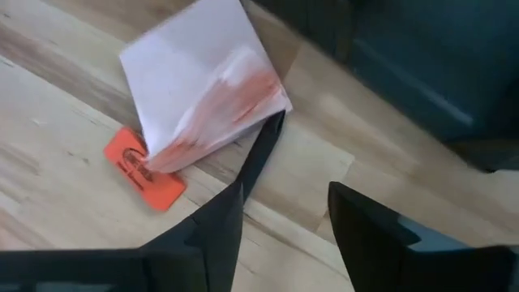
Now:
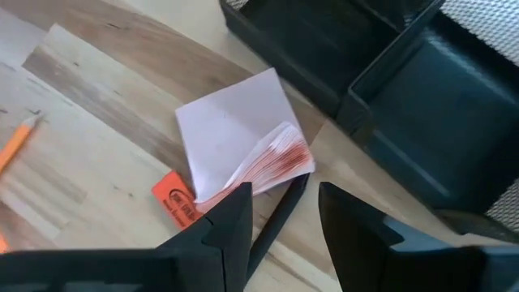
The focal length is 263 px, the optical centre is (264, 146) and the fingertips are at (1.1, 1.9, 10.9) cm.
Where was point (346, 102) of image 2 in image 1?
[312, 4]
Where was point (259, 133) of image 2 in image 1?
[212, 66]
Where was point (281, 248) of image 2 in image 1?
[256, 205]
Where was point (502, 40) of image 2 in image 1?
out of view
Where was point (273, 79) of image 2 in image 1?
out of view
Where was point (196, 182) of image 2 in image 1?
[146, 136]
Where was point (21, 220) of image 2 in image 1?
out of view
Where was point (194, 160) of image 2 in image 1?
[142, 109]
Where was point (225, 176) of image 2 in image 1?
[177, 125]
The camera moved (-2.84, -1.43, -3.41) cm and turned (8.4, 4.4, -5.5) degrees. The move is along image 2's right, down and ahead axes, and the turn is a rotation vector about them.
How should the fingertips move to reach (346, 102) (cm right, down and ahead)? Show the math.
Same point in image 1: (312, 4)
Lens distortion: small
Without the rotation = (312, 4) rotated by (-8.4, -4.4, 5.5) degrees = (300, 56)
Shift in x = 300 - 346 = -46 px
Pixels from centre = 300 - 264 = 36 px
Depth = (focal length * move right - pixels from centre * move ahead) / shift = (263 * (-2.84) - 36 * (-3.41)) / (-46) = (-746.92 - (-122.76)) / (-46) = -624.16 / (-46) = 13.6 cm
Right of the camera = (x - centre x) * depth / focal length = (346 - 264) * 13.6 / 263 = 4.2 cm
Down from the camera = (y - centre y) * depth / focal length = (102 - 146) * 13.6 / 263 = -2.3 cm
Offset = (right, down, depth) - fingertips = (4.2, -2.3, 13.6) - (1.1, 1.9, 10.9) = (3.1, -4.2, 2.7) cm
Between the fingers? no
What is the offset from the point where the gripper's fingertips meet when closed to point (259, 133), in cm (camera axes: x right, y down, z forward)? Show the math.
Same point in image 1: (212, 66)
Lens distortion: small
Without the rotation = (212, 66) rotated by (-8.4, -4.4, 5.5) degrees = (199, 100)
Shift in x = 199 - 259 = -60 px
Pixels from centre = 199 - 264 = -65 px
Depth = (focal length * move right - pixels from centre * move ahead) / shift = (263 * (-2.84) - (-65) * (-3.41)) / (-60) = (-746.92 - 221.65) / (-60) = -968.57 / (-60) = 16.1 cm
Right of the camera = (x - centre x) * depth / focal length = (259 - 264) * 16.1 / 263 = -0.3 cm
Down from the camera = (y - centre y) * depth / focal length = (133 - 146) * 16.1 / 263 = -0.8 cm
Offset = (right, down, depth) - fingertips = (-0.3, -0.8, 16.1) - (1.1, 1.9, 10.9) = (-1.4, -2.7, 5.2) cm
Between the fingers? no
